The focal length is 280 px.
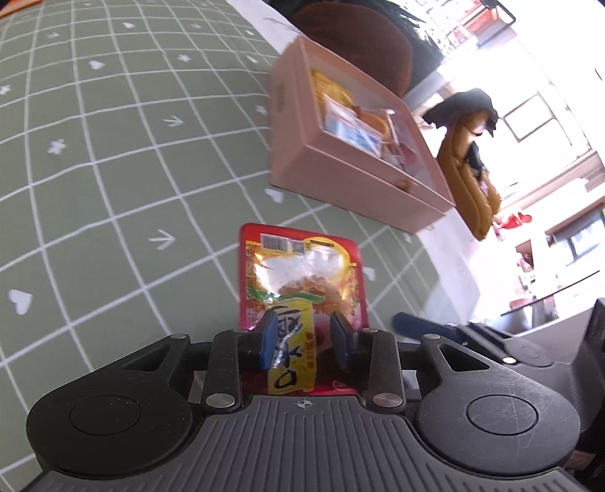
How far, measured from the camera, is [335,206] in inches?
10.49

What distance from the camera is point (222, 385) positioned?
0.217 ft

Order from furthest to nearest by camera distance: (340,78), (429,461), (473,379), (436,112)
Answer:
(436,112)
(340,78)
(473,379)
(429,461)

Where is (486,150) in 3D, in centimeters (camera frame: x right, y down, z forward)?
(255.5, -139.5, 316.4)

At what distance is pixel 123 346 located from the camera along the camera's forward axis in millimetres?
121

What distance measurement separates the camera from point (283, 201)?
0.756 ft

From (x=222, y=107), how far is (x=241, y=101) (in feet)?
0.092

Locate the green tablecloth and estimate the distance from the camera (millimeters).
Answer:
(113, 151), 158 millimeters

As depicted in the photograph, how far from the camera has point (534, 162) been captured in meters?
3.102

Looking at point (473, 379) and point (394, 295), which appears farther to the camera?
point (394, 295)

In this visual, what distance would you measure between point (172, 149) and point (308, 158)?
105mm

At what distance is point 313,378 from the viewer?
13.9 centimetres

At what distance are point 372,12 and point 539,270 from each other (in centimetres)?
319.1

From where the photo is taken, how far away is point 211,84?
0.797ft

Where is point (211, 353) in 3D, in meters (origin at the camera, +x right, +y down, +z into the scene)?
(-0.029, 0.032, 0.082)

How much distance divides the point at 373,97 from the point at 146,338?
0.395 metres

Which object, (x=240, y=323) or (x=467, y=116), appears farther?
(x=467, y=116)

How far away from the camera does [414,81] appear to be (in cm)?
158.0
